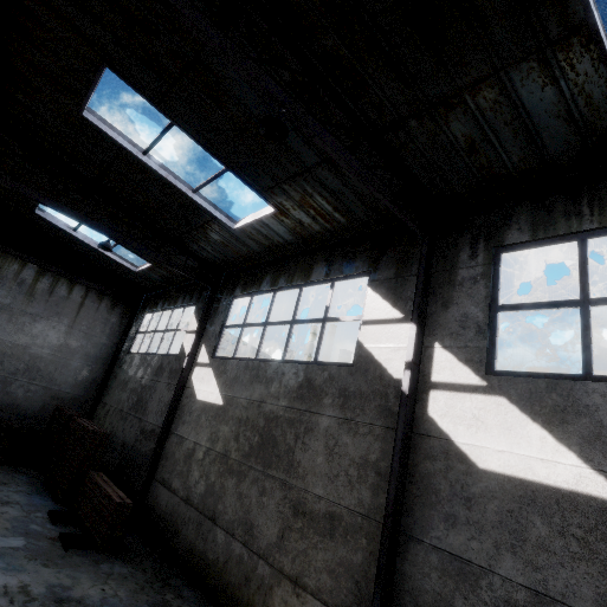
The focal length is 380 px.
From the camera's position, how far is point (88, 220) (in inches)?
406

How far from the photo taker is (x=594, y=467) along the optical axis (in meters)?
4.46

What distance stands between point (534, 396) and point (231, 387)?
7.02 metres

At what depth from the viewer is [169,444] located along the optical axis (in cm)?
1121

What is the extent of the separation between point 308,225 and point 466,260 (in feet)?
12.6

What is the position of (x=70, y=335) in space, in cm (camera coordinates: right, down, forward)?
(-1073, 144, 1683)

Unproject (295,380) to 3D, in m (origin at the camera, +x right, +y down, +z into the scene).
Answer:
(-0.21, 1.66, 8.41)

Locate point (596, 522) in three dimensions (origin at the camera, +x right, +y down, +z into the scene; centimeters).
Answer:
(302, 225, 430)

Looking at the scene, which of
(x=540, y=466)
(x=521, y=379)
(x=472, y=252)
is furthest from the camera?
(x=472, y=252)

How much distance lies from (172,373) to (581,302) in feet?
38.0

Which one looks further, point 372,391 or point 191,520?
point 191,520

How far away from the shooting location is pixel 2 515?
860cm

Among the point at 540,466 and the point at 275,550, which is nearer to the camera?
the point at 540,466

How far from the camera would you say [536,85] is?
15.8 feet

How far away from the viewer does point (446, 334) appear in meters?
6.29

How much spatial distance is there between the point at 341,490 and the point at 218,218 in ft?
23.0

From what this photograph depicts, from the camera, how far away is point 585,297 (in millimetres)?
5181

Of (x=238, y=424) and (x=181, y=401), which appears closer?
(x=238, y=424)

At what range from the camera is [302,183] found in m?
7.77

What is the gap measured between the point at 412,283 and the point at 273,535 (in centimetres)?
528

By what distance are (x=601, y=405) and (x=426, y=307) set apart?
8.85 feet

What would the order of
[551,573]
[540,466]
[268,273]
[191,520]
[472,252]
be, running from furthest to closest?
[268,273]
[191,520]
[472,252]
[540,466]
[551,573]

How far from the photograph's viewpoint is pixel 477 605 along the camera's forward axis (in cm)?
474
